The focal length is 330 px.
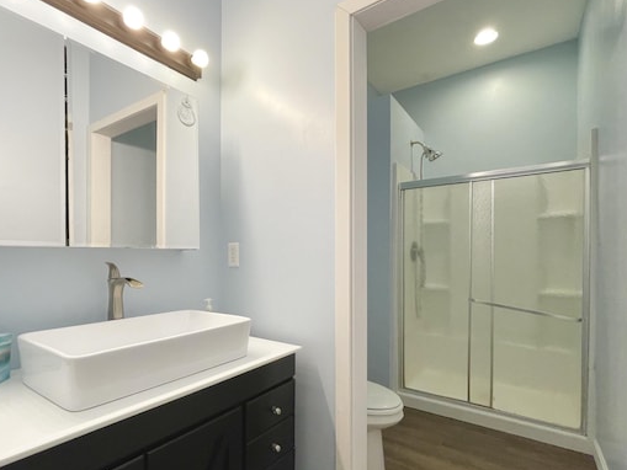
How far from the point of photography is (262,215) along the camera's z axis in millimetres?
1521

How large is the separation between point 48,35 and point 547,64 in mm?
3286

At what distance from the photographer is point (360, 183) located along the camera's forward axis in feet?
4.29

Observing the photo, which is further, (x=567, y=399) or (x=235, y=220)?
(x=567, y=399)

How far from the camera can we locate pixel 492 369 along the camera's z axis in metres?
2.57

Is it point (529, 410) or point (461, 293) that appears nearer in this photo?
point (529, 410)

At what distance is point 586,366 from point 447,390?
3.00 feet

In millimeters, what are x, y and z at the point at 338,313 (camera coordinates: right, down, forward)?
(93, 310, 1265)

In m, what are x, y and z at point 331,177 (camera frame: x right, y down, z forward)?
(0.07, -0.22, 1.33)

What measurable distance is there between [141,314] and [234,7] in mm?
1533

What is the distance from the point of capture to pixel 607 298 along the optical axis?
5.63 feet

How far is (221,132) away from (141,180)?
515mm

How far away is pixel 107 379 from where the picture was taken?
75cm

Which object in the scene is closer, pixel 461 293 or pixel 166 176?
pixel 166 176

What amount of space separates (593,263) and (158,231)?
2513mm

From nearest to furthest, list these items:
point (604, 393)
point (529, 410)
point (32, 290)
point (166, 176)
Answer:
point (32, 290), point (166, 176), point (604, 393), point (529, 410)

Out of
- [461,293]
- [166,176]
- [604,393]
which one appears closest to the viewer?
[166,176]

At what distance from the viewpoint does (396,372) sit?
2621 millimetres

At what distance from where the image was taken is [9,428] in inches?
24.5

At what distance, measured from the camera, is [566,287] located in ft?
7.93

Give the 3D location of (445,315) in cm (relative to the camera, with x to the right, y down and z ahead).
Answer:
(113, 71, 284)

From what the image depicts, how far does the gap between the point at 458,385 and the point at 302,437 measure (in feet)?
5.84

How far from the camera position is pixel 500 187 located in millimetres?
2636
